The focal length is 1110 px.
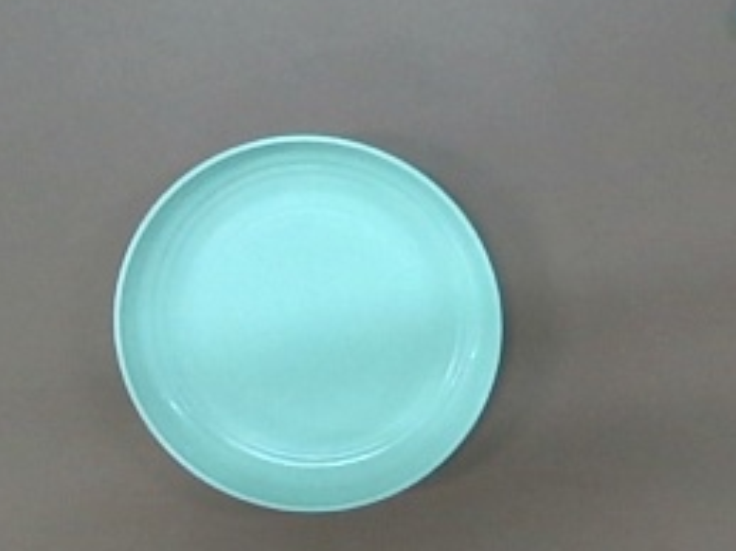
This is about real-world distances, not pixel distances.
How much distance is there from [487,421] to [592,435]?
58 mm

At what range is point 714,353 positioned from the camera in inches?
22.95

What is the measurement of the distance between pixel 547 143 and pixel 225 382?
0.21 metres

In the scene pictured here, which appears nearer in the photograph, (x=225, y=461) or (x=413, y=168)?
(x=413, y=168)

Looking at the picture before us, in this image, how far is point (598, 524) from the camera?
603 millimetres

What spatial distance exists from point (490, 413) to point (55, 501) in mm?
246

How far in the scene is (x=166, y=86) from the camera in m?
0.57

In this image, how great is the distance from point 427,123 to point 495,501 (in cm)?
20.9

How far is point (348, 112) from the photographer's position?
0.57m

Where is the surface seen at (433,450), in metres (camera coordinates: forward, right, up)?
(0.574, 0.034, -0.091)

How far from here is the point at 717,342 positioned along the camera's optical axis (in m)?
0.58

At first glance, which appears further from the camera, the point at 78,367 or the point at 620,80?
the point at 78,367

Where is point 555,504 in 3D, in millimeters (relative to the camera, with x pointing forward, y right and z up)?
(602, 103, -126)

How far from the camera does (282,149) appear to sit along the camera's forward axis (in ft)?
1.82

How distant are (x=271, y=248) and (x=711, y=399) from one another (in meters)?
0.25

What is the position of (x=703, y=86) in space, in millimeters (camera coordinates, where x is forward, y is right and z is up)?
(558, 170, 96)

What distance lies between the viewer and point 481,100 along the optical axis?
0.56m

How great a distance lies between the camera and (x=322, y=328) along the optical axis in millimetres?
583

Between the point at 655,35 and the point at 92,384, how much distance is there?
0.35 meters

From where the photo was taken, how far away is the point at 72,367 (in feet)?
1.96
